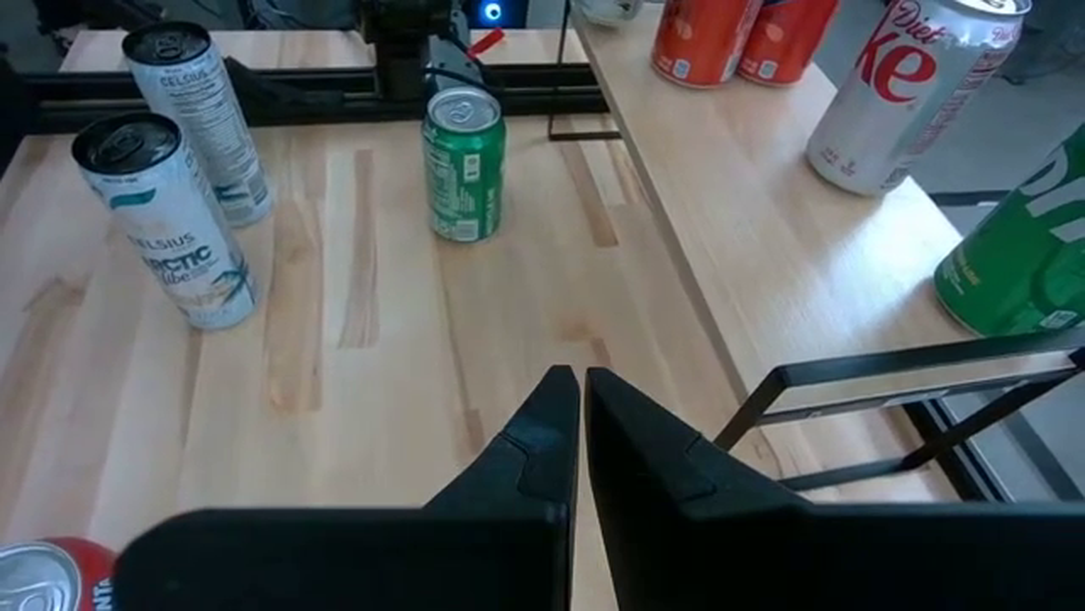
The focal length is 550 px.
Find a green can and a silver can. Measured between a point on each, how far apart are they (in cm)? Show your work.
Green can: at (465, 124), depth ~ 40.5 cm
Silver can: at (133, 155), depth ~ 30.6 cm
Gap in the image plane ~ 18.0 cm
Depth gap = 40.5 - 30.6 = 9.9 cm
Distance = sqrt(gap in the image plane**2 + depth gap**2) = sqrt(18.0**2 + 9.9**2) = 20.5 cm
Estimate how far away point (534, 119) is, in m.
0.617
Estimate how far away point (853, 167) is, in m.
0.345
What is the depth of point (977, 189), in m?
2.040
